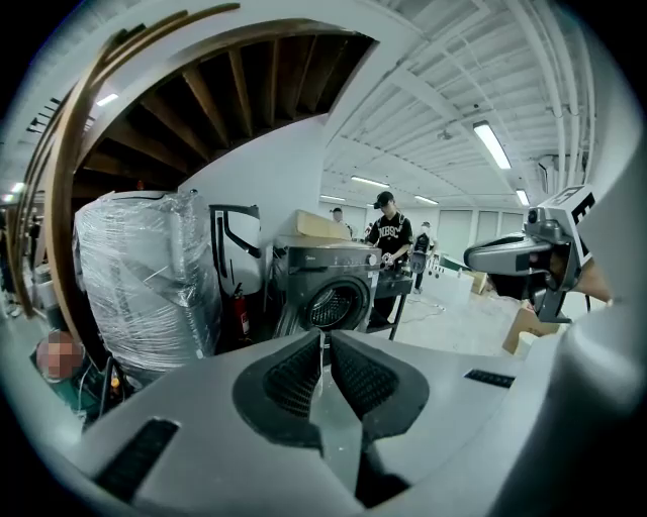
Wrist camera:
1. does the camera sit more than 0.49 m from the machine at (329, 288)
(yes/no)
Yes
2. What is the distance between the camera and the point at (394, 230) (m)? Number only.
1.58
3. camera to the cardboard box at (321, 224) distance pls
In m, please. Number only.
1.41
4. Figure out whether the door at (288, 320) or the point at (462, 290) is nearer the camera.
door at (288, 320)
5. what is distance of the point at (190, 233) to the camera
In m, please. Number only.
0.55
6. Which is farther away in this picture, the point at (316, 139) or the point at (410, 322)?
point at (410, 322)
7. I'd like the distance from the camera to the point at (296, 129). In m, please. Number only.
1.53
8. What's the camera's distance to the point at (398, 153) (m)? Number only.
2.56
